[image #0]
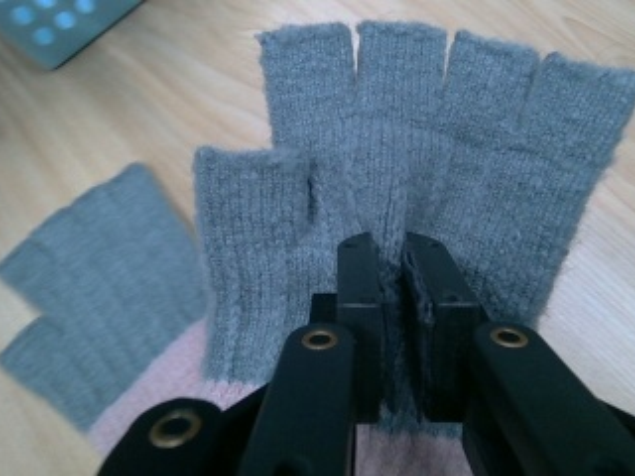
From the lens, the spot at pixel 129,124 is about 10.3 inches away.
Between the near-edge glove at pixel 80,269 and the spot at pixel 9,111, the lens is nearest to the near-edge glove at pixel 80,269.
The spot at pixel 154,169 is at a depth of 9.9 inches.
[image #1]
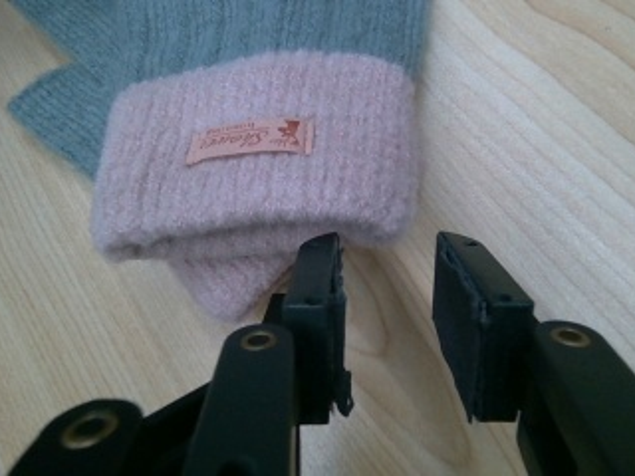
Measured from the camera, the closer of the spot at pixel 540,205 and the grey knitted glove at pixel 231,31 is the spot at pixel 540,205.
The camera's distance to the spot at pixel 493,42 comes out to 5.5 inches.
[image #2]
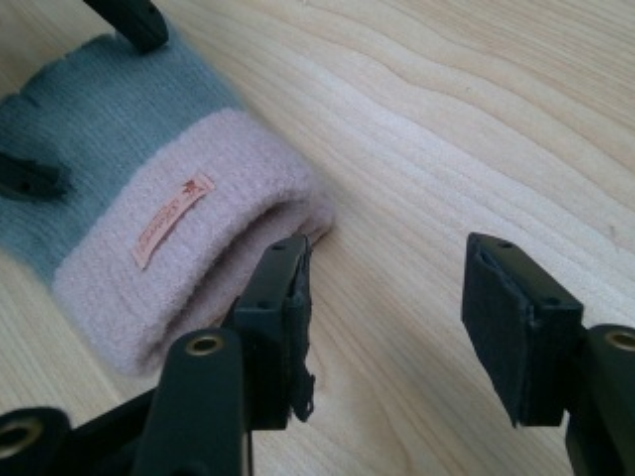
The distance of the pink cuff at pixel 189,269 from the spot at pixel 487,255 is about 3.0 inches.
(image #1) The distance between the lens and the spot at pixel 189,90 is 5.2 inches.
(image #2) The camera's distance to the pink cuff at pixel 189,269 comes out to 4.7 inches.
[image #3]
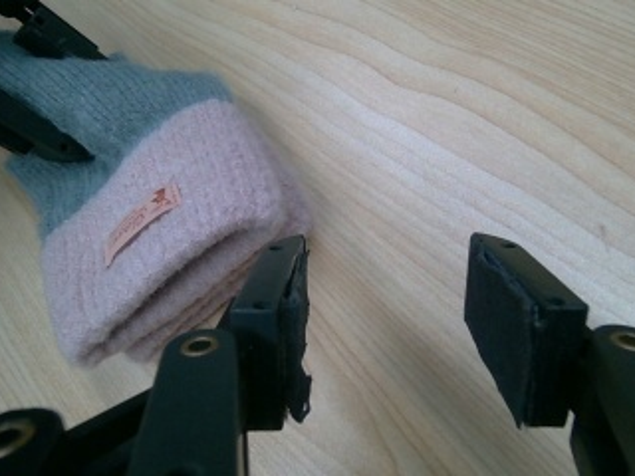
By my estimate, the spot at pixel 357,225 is 6.1 inches from the camera.
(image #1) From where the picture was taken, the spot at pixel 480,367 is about 2.8 inches away.
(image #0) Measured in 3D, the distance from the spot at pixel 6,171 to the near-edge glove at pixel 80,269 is 3.5 inches.
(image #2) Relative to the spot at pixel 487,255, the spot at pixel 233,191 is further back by 1.6 inches.
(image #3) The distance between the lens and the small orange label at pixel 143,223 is 5.2 inches.
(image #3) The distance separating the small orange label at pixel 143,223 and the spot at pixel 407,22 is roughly 5.5 inches.
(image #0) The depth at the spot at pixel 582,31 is 9.4 inches.
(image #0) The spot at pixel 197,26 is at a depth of 10.9 inches.
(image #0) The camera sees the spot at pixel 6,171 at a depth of 10.4 inches.
